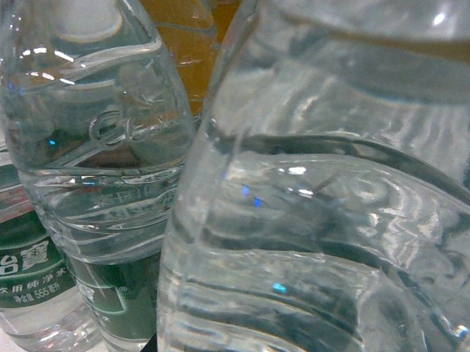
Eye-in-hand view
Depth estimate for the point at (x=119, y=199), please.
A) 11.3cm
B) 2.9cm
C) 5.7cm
A
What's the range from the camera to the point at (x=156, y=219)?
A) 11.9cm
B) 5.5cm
A
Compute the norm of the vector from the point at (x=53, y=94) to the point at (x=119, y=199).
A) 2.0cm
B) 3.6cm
B
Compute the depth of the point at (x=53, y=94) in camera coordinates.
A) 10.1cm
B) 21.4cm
A
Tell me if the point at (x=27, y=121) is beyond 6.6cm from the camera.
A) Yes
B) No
A
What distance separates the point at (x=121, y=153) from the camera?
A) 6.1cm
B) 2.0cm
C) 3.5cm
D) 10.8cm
D
